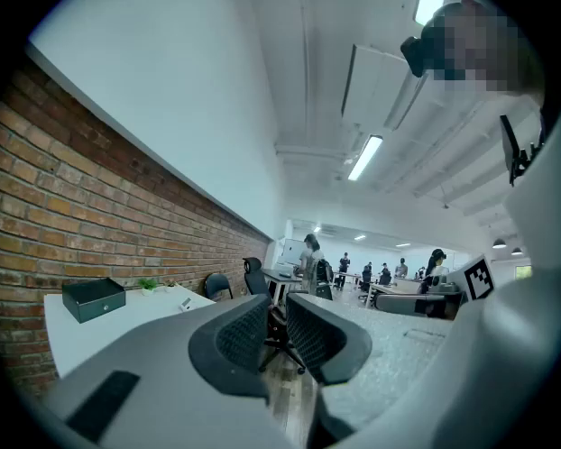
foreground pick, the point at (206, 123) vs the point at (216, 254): point at (206, 123)
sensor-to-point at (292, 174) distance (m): 3.43
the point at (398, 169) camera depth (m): 2.38
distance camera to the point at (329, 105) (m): 1.51
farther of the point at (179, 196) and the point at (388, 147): point at (388, 147)
